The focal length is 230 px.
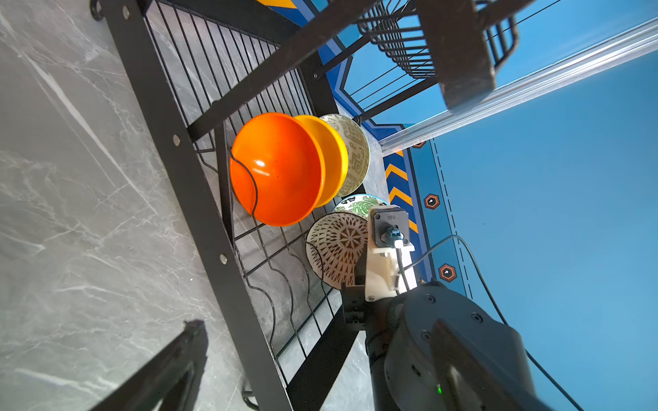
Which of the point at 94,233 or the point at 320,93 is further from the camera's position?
the point at 320,93

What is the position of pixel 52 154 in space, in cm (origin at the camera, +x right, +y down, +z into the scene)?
(-19.4, -3.2, 16.6)

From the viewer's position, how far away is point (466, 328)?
138 mm

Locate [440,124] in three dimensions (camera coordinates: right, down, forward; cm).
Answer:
(36.7, -22.4, 71.1)

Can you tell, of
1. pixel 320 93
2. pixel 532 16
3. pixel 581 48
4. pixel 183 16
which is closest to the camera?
pixel 183 16

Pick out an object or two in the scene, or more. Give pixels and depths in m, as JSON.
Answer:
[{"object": "rack", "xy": [199, 199], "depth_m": 0.185}]

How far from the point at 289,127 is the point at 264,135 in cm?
3.2

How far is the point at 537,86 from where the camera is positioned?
1.919 feet

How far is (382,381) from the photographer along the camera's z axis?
188mm

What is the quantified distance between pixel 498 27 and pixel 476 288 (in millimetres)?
661

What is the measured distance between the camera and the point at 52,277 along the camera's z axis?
152 mm

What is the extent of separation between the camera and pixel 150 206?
0.679 feet

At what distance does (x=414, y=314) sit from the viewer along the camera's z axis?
5.67 inches

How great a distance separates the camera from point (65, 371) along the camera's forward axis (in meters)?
0.148

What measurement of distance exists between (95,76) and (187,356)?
241 millimetres

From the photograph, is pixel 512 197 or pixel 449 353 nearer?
pixel 449 353

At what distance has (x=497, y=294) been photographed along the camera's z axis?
0.573m

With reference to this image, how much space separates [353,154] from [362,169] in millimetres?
24
